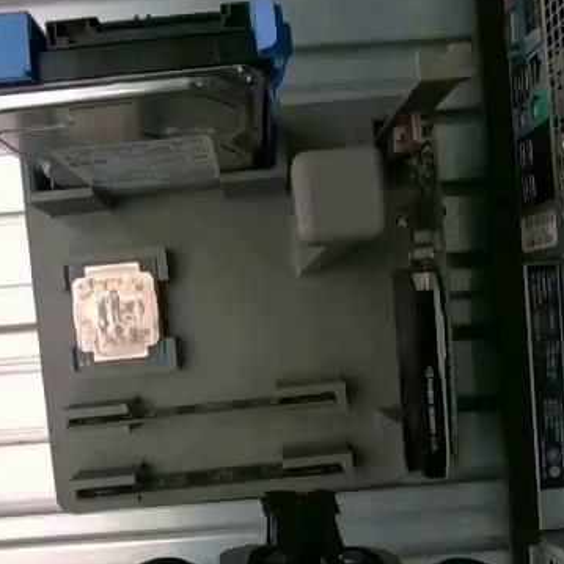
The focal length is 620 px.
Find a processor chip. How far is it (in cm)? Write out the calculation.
Pixel: (115, 300)
Endpoints: (111, 264), (119, 358)
Span in the image = sqrt((119 - 111)^2 + (358 - 264)^2) = 94 px
True span: about 4.9 cm
Depth = focal length * true span / span in the image = 620 * 4.9 / 94 = 32.3 cm
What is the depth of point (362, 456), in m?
0.34
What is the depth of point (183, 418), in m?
0.33
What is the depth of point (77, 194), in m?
0.29
